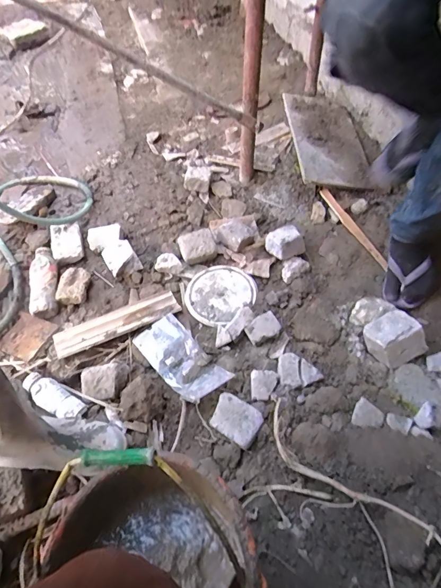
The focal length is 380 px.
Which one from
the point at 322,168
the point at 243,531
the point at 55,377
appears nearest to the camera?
the point at 243,531

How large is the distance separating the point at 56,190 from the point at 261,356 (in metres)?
0.85

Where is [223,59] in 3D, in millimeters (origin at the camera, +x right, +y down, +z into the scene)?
(16, -1072, 1721)

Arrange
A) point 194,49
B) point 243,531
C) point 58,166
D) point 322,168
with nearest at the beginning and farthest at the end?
point 243,531 → point 322,168 → point 58,166 → point 194,49

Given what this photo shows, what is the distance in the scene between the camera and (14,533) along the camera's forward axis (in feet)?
2.13

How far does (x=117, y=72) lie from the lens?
71.17 inches

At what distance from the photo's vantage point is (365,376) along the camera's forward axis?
0.79 m

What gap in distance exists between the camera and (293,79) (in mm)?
1517

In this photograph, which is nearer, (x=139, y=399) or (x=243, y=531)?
(x=243, y=531)

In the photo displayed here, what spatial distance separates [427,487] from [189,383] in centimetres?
46.4

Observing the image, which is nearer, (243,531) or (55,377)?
(243,531)

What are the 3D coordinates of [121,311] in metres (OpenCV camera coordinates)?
(-0.242, 0.042, 0.923)

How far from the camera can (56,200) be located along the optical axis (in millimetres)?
1174

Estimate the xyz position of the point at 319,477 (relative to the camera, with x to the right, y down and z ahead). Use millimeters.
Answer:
(172, 317, 654)

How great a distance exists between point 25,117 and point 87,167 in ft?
1.55

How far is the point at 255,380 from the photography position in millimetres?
780

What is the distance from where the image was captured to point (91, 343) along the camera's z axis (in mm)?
859

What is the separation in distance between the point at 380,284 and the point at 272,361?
0.34 m

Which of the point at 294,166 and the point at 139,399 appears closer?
the point at 139,399

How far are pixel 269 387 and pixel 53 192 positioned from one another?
912 millimetres

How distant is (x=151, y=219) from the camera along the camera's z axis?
1106 mm

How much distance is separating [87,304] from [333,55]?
723 millimetres

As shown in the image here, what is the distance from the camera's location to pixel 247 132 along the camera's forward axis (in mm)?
1071
